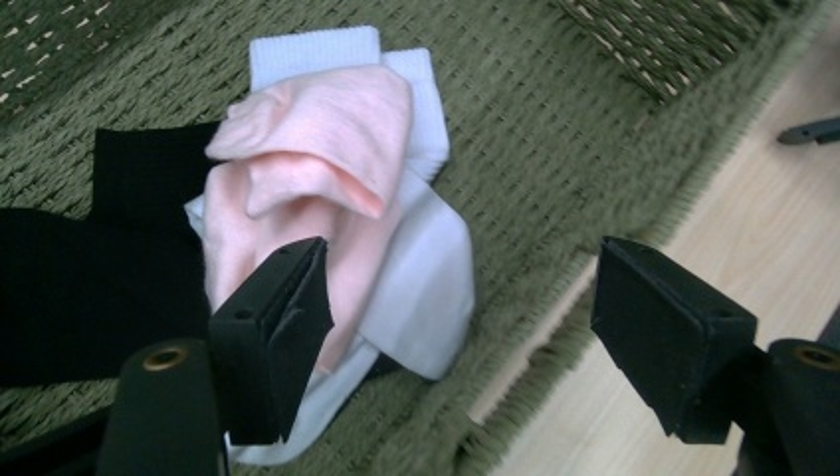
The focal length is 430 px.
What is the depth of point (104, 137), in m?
0.209
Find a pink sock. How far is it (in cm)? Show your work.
Pixel: (319, 149)
Opposite edges: (206, 198), (394, 225)
Apparent span = √((394 - 206)² + (225 - 198)²) = 190 px
Physical span ≈ 8.3 cm
Depth = focal length · physical span / apparent span = 430 · 8.3 / 190 = 18.8 cm
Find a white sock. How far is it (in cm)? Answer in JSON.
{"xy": [426, 278], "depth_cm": 21.8}
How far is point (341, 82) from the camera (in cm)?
19.8
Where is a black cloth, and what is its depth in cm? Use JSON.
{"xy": [88, 268], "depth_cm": 19.1}
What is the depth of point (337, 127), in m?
0.183
